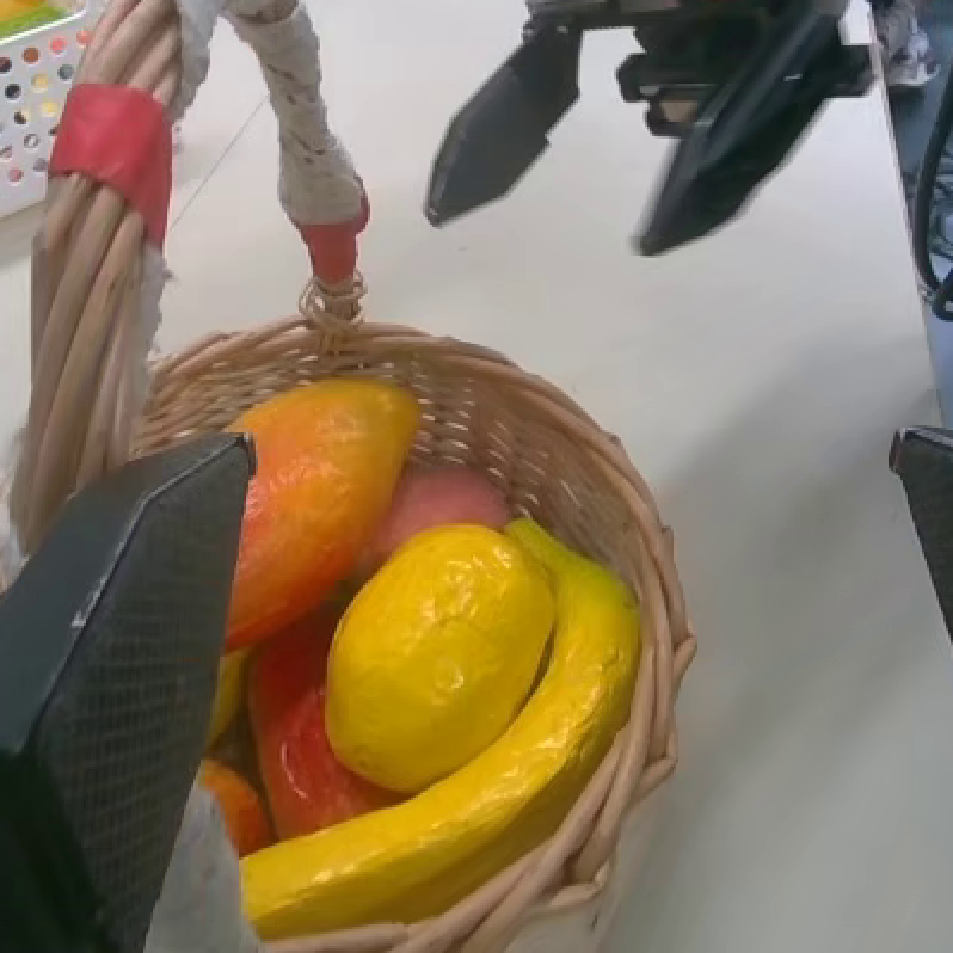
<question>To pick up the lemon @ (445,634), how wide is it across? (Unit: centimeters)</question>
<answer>5.1</answer>
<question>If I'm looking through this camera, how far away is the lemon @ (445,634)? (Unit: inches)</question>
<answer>9.3</answer>
